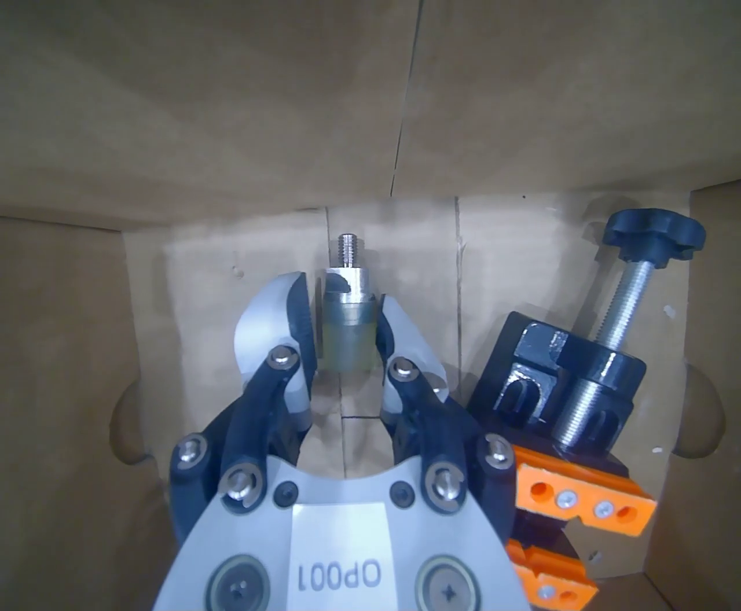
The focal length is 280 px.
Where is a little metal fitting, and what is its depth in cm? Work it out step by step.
Position in the image: (348, 304)
Opposite edges: (349, 234), (349, 371)
Apparent size = 371 − 234 = 137 px
Actual size ≈ 6.1 cm
Depth = focal length × actual size ÷ apparent size = 280 × 6.1 ÷ 137 = 12.5 cm
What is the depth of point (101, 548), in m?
0.12
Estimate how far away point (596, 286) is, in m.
0.13
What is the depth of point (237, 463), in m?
0.06
